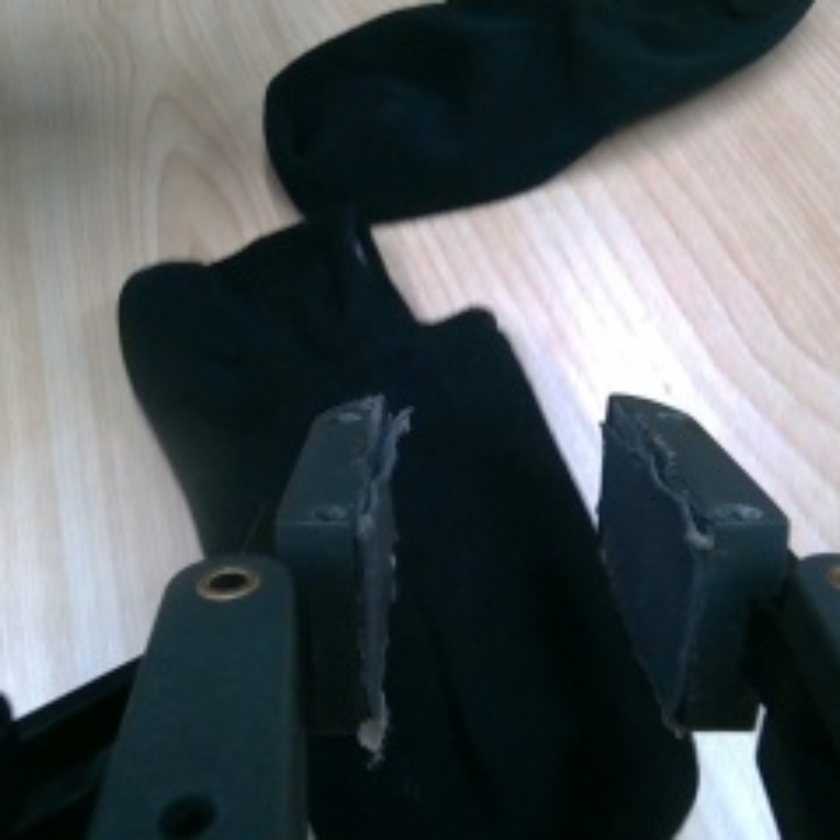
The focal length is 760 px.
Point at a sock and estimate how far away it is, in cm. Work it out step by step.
Position in the image: (446, 106)
Edge pixels: (267, 141), (778, 39)
Apparent span = √((778 - 267)² + (141 - 39)²) = 521 px
Actual span ≈ 14.7 cm
Distance = focal length · actual span / apparent span = 760 · 14.7 / 521 = 21.4 cm
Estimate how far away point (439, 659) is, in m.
0.142
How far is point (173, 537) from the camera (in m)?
0.170
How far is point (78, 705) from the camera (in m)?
0.065
